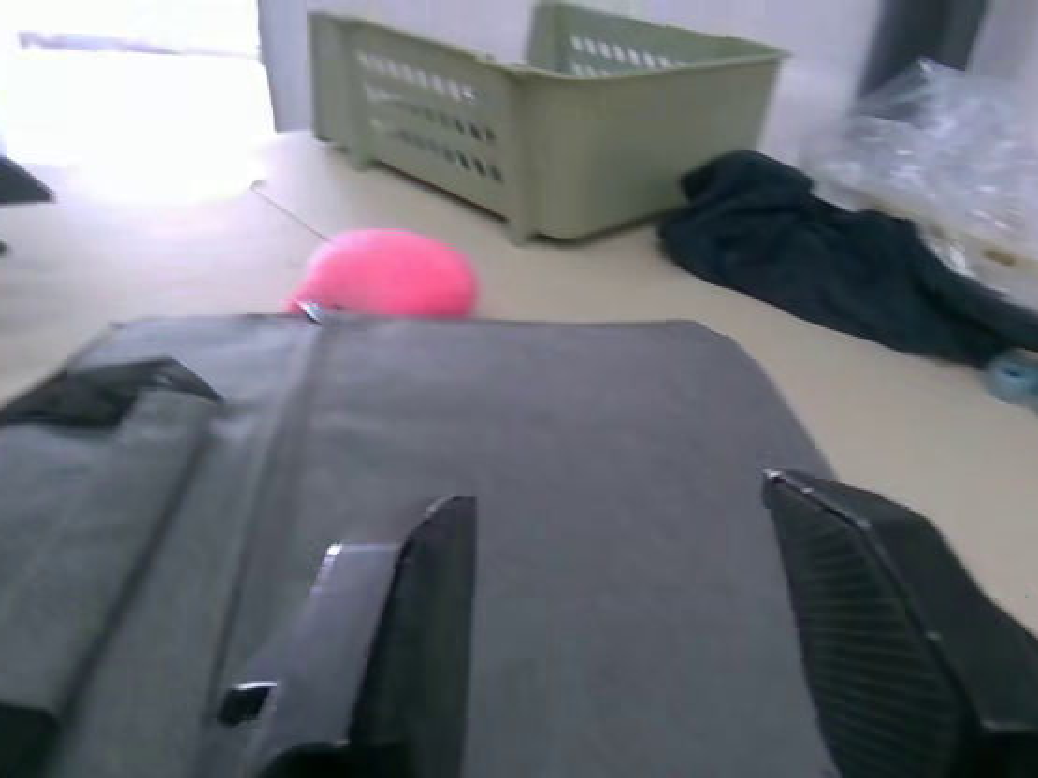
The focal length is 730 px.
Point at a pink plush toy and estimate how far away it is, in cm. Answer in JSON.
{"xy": [373, 272], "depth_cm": 36.7}
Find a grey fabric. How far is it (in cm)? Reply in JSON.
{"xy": [648, 758], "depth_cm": 16.6}
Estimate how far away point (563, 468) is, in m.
0.256
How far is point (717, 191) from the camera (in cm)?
47.8
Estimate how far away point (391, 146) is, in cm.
57.3
